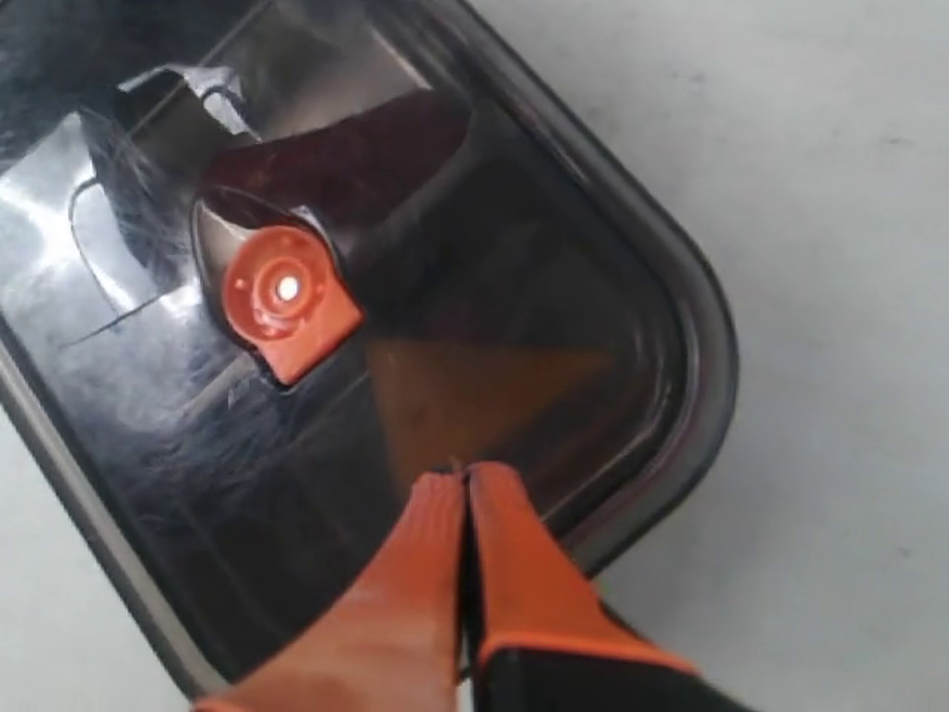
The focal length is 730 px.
In a left-to-right scan of the image, is the lid met before or after the midpoint?
Options: after | before
Answer: before
Splitting the image down the middle, would the left piece hold less or more of the lid than the right piece?
Options: less | more
Answer: more
